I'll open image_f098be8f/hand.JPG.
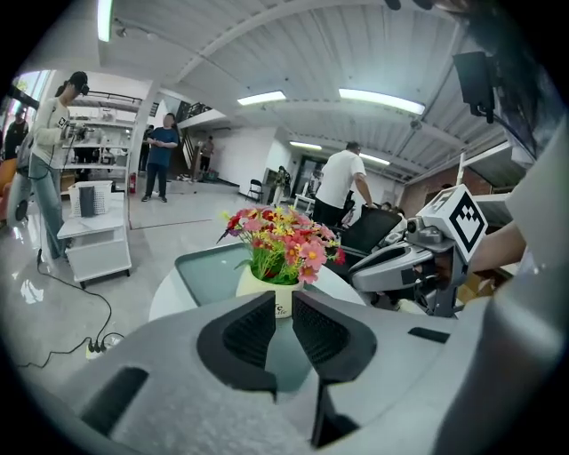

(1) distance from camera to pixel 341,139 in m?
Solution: The camera sees pixel 341,139 at a depth of 3.76 m.
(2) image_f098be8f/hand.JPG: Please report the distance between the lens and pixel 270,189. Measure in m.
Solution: From where the picture was taken, pixel 270,189 is about 4.73 m away.
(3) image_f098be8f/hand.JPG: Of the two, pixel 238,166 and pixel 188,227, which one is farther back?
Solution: For pixel 238,166 versus pixel 188,227, the deeper object is pixel 238,166.
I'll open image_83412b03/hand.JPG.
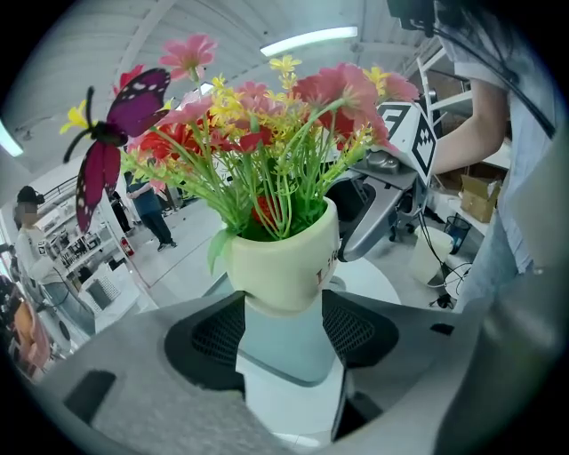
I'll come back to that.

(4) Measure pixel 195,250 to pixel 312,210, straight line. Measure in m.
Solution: distance from pixel 195,250 to pixel 312,210 is roughly 2.32 m
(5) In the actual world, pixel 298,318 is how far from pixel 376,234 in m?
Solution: As the crow flies, pixel 298,318 to pixel 376,234 is 0.24 m.
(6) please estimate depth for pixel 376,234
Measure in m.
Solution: Pixel 376,234 appears at a camera distance of 0.11 m.
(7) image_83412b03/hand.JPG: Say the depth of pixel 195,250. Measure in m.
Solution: Pixel 195,250 lies at roughly 1.87 m from the camera.
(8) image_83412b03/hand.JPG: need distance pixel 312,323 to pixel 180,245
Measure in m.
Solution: Straight-line distance, pixel 312,323 to pixel 180,245: 2.68 m.
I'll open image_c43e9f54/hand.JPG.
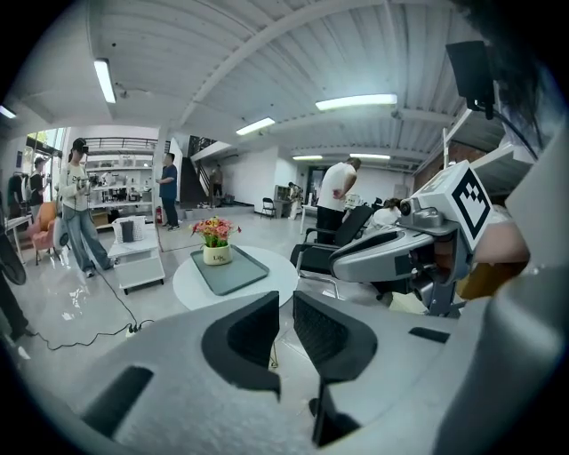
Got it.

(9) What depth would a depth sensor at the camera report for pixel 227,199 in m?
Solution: From the viewpoint of this photo, pixel 227,199 is 5.46 m away.
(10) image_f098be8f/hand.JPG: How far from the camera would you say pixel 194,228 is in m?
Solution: The camera sees pixel 194,228 at a depth of 1.75 m.
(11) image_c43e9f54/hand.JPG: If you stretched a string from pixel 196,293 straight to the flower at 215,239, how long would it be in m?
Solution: A string stretched from pixel 196,293 to the flower at 215,239 would measure 0.22 m.
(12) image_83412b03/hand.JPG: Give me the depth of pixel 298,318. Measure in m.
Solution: Measured from the camera, pixel 298,318 is 0.25 m away.
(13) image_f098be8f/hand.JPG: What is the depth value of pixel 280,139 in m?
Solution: The estimated depth of pixel 280,139 from the camera is 4.33 m.
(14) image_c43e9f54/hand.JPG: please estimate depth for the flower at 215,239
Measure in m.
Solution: The flower at 215,239 lies at roughly 0.50 m from the camera.
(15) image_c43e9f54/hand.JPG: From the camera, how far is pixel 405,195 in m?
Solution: The camera is separated from pixel 405,195 by 4.16 m.
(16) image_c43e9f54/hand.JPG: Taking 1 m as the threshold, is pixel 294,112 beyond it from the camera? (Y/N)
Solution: Y
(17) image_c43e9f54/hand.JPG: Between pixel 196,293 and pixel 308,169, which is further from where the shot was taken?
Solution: Depth comparison of pixel 308,169 and pixel 196,293: the farther is pixel 308,169.
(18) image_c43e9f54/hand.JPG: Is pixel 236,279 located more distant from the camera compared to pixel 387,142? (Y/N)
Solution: N
